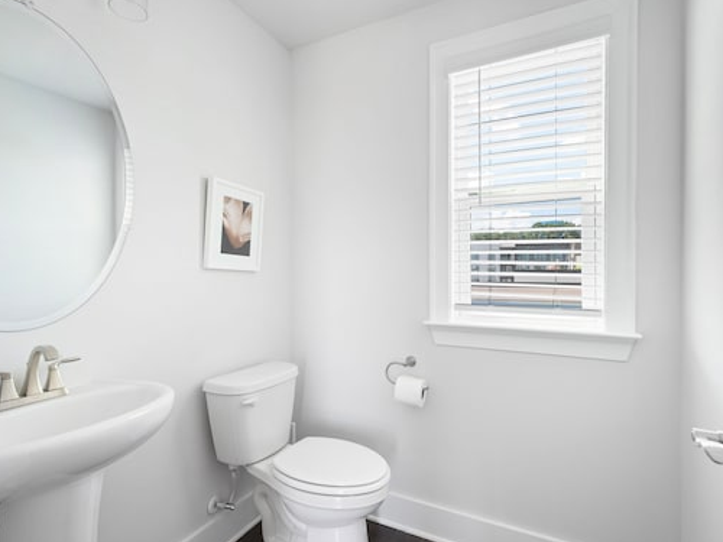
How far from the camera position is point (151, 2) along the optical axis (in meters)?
1.47

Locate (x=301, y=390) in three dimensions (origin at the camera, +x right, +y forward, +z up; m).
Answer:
(-0.33, 2.15, -0.66)

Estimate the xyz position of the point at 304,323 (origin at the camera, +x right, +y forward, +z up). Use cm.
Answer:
(-32, 215, -29)

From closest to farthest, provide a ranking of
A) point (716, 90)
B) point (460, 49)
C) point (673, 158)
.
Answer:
point (716, 90), point (673, 158), point (460, 49)

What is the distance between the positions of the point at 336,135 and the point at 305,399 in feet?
4.68

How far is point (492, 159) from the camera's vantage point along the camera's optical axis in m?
1.74

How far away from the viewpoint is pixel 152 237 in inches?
57.3

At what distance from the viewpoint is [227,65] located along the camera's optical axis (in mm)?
1802

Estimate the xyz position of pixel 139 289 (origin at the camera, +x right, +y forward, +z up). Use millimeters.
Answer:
(-805, 1409, -69)

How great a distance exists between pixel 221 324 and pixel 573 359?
148cm

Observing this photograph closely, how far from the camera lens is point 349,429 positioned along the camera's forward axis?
6.57ft

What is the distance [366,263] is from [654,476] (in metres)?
1.41

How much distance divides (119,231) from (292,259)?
97cm

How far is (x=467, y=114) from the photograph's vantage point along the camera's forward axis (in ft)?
5.88

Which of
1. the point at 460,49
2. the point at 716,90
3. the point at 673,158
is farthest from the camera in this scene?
the point at 460,49

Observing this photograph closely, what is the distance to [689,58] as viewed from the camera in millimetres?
1332

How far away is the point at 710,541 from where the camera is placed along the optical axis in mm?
1119

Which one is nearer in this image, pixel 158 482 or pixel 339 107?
pixel 158 482

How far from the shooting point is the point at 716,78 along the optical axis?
42.8 inches

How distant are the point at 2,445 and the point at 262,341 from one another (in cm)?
116

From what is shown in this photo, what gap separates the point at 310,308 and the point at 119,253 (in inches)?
39.6

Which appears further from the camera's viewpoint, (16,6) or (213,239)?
(213,239)
